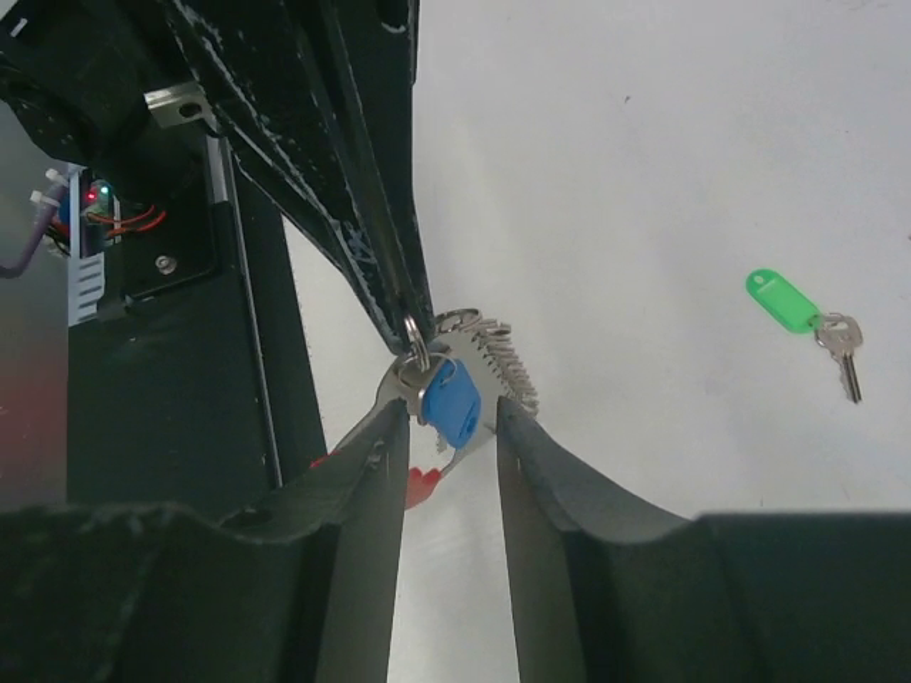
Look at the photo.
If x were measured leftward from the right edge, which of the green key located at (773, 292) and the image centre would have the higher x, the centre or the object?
the centre

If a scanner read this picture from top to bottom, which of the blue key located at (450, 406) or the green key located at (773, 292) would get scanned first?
the green key

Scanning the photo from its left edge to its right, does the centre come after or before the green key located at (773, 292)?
before

